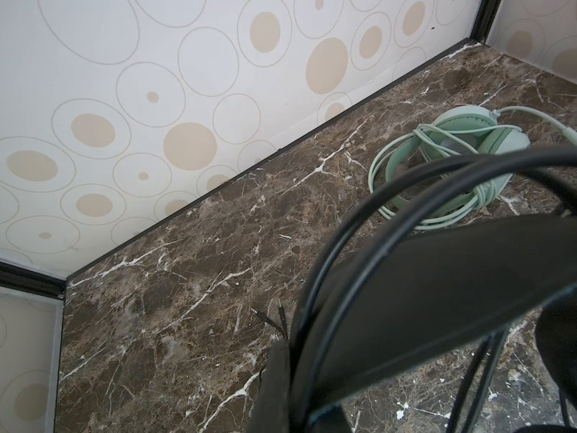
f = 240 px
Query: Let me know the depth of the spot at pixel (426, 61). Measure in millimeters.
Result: 608
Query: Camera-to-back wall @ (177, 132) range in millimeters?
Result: 483
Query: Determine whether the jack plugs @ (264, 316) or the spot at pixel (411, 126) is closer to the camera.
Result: jack plugs @ (264, 316)
